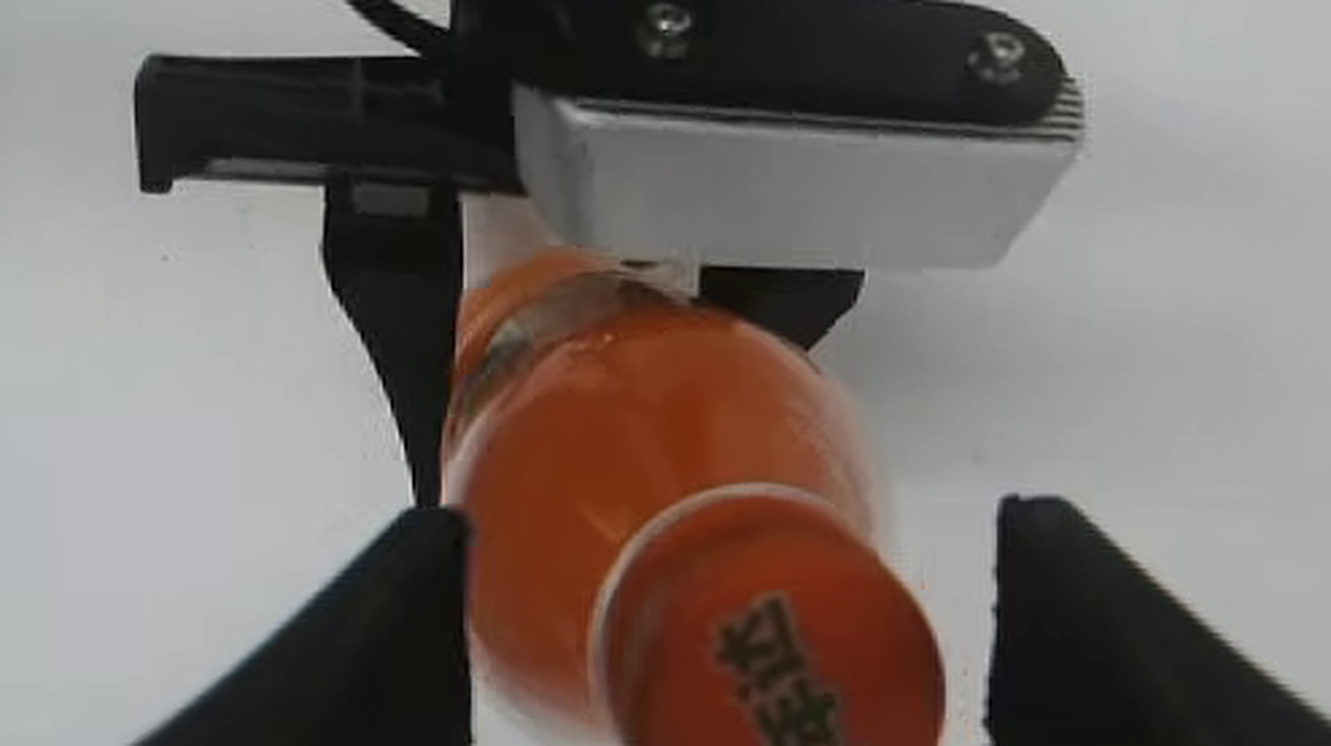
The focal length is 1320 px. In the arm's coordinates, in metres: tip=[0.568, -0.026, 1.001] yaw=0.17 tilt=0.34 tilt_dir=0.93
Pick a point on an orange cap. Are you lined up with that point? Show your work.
Orange cap: pixel (790, 712)
Where the gripper would land: (742, 604)
Error right in the image: about 0.002 m
Error up in the image: about -0.006 m
Image right, in the arm's axes = (cos(yaw), sin(yaw)) = (cos(0.17), sin(0.17)) = (0.986, 0.169)
Image up, in the arm's axes = (-sin(yaw), cos(yaw)) = (-0.169, 0.986)
Move = error right * image right + error up * image up = 0.002 * (0.986, 0.169) + (-0.006) * (-0.169, 0.986) = (0.003, -0.006) m
Goal = tip + move = (0.568, -0.026) + (0.003, -0.006) = (0.571, -0.032) m
Distance to move = sqrt(0.003^2 + (-0.006)^2) = 0.007 m
Lined up (within 0.02 m)? 0.007 < 0.02, so yes
